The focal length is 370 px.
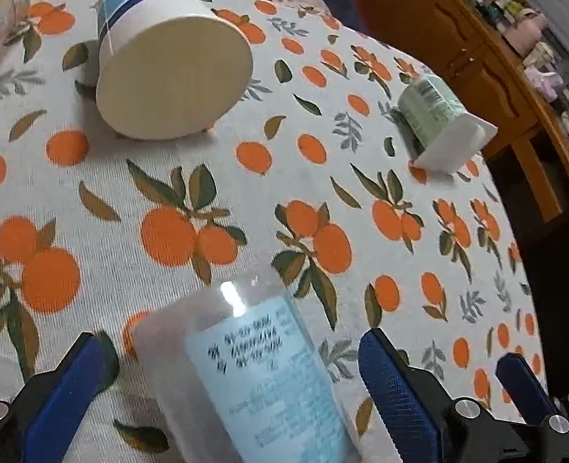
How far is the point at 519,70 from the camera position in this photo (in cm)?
108.6

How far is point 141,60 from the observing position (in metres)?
0.124

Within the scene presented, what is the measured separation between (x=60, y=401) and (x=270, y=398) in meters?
0.056

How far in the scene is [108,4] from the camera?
0.461 feet

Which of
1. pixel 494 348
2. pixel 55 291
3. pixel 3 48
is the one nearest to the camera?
pixel 55 291

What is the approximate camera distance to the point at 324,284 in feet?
0.599

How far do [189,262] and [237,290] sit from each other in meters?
0.060

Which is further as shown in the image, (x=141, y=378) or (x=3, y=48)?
(x=3, y=48)

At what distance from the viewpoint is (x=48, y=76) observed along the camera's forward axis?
0.500ft

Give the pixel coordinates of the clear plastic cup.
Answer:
(257, 404)

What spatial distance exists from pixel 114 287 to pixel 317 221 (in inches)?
4.32

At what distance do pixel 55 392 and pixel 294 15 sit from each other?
0.329m

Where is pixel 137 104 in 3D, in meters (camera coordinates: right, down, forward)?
(-0.062, -0.056, 0.142)

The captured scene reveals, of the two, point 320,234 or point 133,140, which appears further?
point 320,234

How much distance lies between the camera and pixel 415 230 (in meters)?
0.239

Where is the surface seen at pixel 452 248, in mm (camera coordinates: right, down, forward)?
(127, 12, 254)

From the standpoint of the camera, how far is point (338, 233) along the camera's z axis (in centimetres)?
20.0

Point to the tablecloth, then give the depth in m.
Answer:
[127,214], 0.147 m

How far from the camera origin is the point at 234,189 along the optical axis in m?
0.179
